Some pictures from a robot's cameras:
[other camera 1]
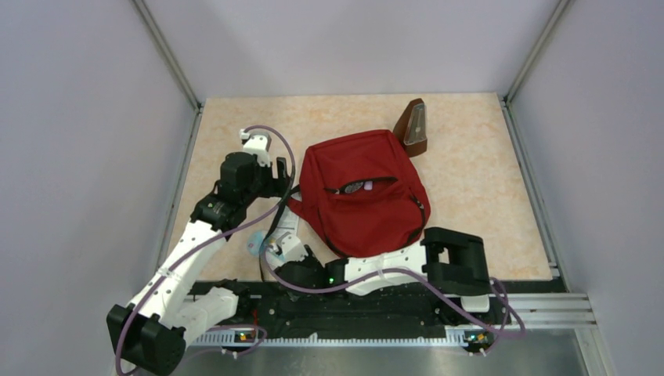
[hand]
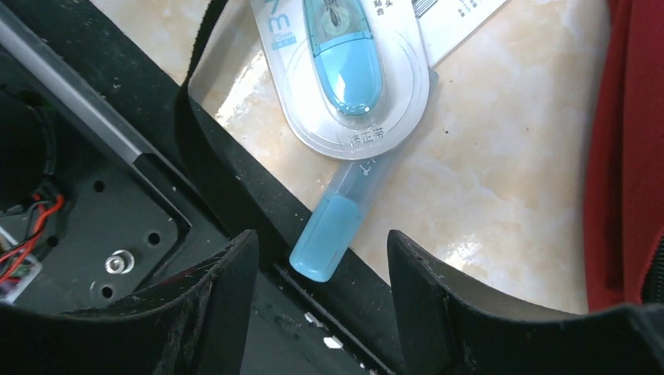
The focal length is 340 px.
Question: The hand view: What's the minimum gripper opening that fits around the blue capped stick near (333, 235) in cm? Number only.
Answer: 2.3

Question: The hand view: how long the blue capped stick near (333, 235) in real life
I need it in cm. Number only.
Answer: 6.6

